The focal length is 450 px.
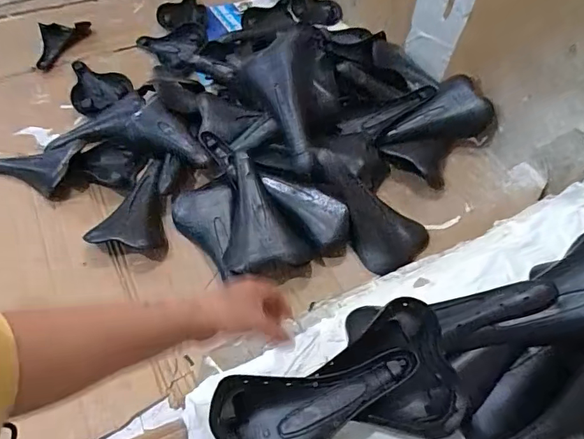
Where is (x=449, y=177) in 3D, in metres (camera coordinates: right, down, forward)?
(0.321, -0.086, 0.981)

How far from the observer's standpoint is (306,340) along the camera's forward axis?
2.133ft

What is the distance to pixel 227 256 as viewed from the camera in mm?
789

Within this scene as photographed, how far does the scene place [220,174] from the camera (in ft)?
3.024

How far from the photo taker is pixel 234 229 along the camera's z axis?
2.678 ft

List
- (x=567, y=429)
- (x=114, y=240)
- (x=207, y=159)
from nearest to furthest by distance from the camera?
(x=567, y=429) < (x=114, y=240) < (x=207, y=159)

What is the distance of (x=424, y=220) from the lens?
901 millimetres

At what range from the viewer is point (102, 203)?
888 mm

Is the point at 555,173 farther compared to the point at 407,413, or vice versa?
the point at 555,173

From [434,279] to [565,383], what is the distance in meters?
0.251

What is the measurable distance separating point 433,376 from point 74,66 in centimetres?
121.3

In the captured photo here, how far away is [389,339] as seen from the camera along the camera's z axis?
1.777 feet

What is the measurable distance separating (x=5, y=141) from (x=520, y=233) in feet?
3.731

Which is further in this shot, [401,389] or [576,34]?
[576,34]

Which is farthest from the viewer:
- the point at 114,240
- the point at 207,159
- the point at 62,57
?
the point at 62,57

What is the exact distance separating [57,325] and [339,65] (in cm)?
89.1

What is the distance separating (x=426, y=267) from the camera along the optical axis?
75.3 cm

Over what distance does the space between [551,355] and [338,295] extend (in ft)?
0.961

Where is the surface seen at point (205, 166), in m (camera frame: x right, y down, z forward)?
(-0.182, -0.107, 0.922)

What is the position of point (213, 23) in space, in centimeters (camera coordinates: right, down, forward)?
(-25.0, -60.0, 140.3)

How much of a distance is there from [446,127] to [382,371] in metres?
0.661

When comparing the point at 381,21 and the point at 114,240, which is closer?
the point at 114,240

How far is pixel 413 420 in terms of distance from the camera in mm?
525
